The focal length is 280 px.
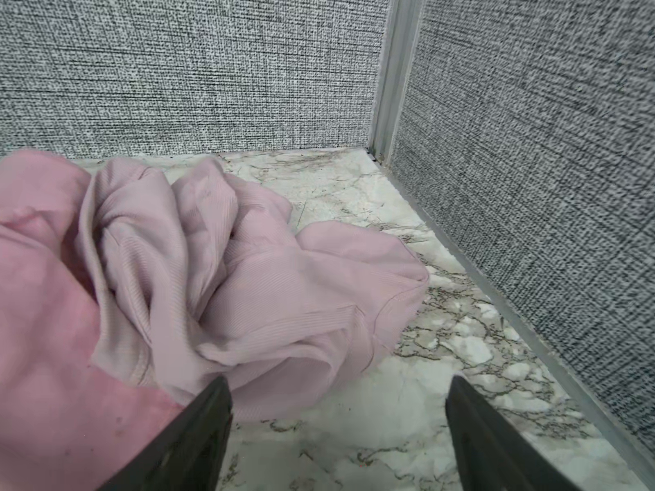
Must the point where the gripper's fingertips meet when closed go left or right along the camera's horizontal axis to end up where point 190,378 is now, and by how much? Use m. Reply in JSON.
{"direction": "left", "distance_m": 0.068}

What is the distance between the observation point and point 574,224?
0.236m

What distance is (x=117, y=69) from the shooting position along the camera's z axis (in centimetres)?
35.9

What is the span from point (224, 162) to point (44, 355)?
29.6 cm

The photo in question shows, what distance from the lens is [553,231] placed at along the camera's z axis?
256 millimetres

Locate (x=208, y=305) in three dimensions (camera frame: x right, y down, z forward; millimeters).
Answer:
(-76, 35, 181)

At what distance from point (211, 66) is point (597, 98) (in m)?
0.435

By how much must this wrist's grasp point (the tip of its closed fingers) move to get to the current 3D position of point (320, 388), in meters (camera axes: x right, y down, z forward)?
(-0.007, 0.023, 0.052)

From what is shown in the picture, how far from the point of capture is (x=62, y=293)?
153 mm

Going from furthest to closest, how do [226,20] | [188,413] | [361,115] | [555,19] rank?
[361,115], [226,20], [555,19], [188,413]

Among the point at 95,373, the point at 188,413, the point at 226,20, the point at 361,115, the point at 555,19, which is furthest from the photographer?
the point at 361,115

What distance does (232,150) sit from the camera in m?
0.450

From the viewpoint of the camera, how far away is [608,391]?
23.2 centimetres

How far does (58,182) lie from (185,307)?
148mm

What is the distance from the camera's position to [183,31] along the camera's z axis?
0.355 metres

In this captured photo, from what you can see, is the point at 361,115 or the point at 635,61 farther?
the point at 361,115

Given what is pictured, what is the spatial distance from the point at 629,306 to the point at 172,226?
1.119 feet

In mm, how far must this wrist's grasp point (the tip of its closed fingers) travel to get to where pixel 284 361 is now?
71

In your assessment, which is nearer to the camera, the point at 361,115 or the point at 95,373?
the point at 95,373

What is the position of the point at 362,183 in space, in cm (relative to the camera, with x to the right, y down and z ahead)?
(4.9, -8.1, 37.9)

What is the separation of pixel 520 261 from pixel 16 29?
60.8 centimetres

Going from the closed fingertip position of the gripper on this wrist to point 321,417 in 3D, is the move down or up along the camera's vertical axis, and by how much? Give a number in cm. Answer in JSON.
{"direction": "down", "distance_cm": 5.2}

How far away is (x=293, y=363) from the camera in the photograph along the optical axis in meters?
0.157

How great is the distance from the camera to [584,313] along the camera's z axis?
0.241 metres

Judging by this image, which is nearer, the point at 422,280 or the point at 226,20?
the point at 422,280

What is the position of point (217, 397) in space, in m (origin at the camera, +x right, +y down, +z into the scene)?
(-0.033, 0.043, 0.087)

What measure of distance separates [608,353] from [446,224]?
8.46 inches
